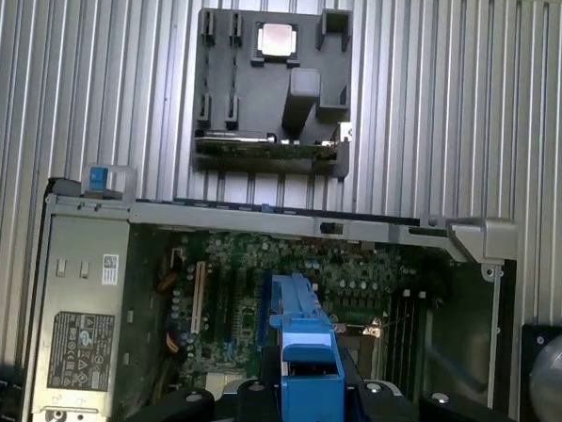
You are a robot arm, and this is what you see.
Operator: Is the spot at column 2, row 110 located more distant from the camera compared to the spot at column 67, row 398?
Robot: Yes
Operator: What's the camera depth reading for the spot at column 329, row 79 (cm)?
Robot: 49 cm
Operator: Say which is nearer to the lens: the spot at column 469, row 146 or the spot at column 477, row 245.
Robot: The spot at column 477, row 245
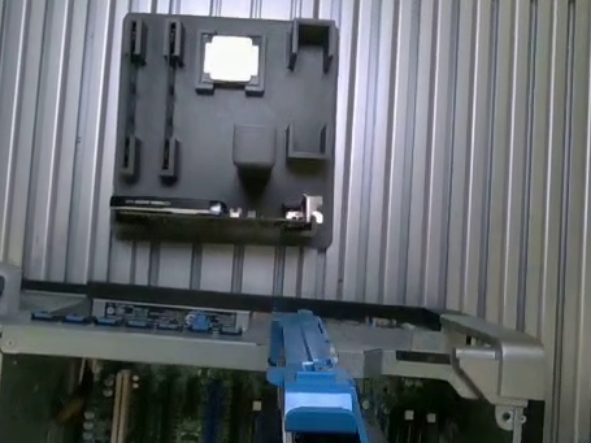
Operator: Is the spot at column 570, row 114 located more distant from the camera compared to the spot at column 303, row 412?
Robot: Yes
Operator: What's the camera depth reading for the spot at column 111, row 405 (cm)?
Robot: 44 cm
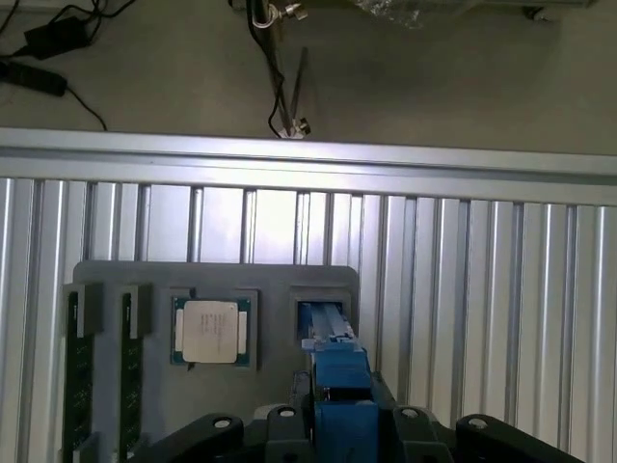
Operator: Is the spot at column 455, row 83 located more distant from the camera compared to the spot at column 505, row 228?
Robot: Yes
Operator: What's the camera depth reading for the spot at column 522, row 388 (cm)?
Robot: 28 cm
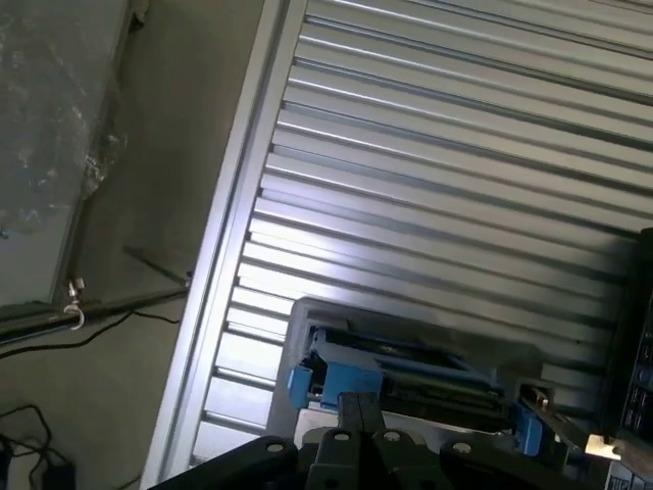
Operator: Is the spot at column 444, row 215 located more distant from the camera compared to the spot at column 196, row 161?
Robot: No
Operator: What's the camera depth reading for the spot at column 211, row 106 (cm)?
Robot: 121 cm
